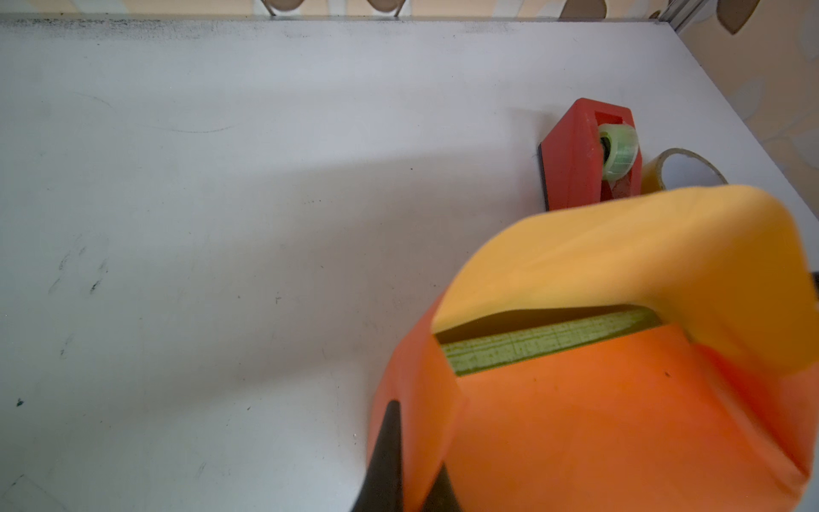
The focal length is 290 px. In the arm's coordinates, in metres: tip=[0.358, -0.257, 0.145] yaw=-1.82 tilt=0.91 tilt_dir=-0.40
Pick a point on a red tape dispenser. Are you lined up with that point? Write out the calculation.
Red tape dispenser: pixel (576, 154)
Going straight down, the gripper lands at: (371, 407)
Offset right in the image ≈ 0.178 m
Offset up in the image ≈ 0.198 m
Image right, in the arm's axes = (cos(yaw), sin(yaw)) = (cos(-1.82), sin(-1.82)) = (-0.247, -0.969)
Image up, in the arm's axes = (-sin(yaw), cos(yaw)) = (0.969, -0.247)
Move = offset right × image right + offset up × image up = 0.178 × (-0.247, -0.969) + 0.198 × (0.969, -0.247) = (0.148, -0.221) m
Goal = tip + move = (0.358, -0.257) + (0.148, -0.221) = (0.506, -0.478) m
Distance to move = √(0.148² + (-0.221)²) = 0.266 m
Lined up (within 0.02 m)? 0.266 ≥ 0.02, so no
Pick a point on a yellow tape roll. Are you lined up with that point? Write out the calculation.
Yellow tape roll: pixel (683, 171)
Going straight down, the gripper lands at: (371, 407)
Offset right in the image ≈ 0.305 m
Offset up in the image ≈ 0.200 m
Image right, in the arm's axes = (cos(yaw), sin(yaw)) = (cos(-1.82), sin(-1.82)) = (-0.247, -0.969)
Image up, in the arm's axes = (-sin(yaw), cos(yaw)) = (0.969, -0.247)
Move = offset right × image right + offset up × image up = 0.305 × (-0.247, -0.969) + 0.200 × (0.969, -0.247) = (0.118, -0.345) m
Goal = tip + move = (0.358, -0.257) + (0.118, -0.345) = (0.476, -0.602) m
Distance to move = √(0.118² + (-0.345)²) = 0.365 m
Lined up (within 0.02 m)? 0.365 ≥ 0.02, so no
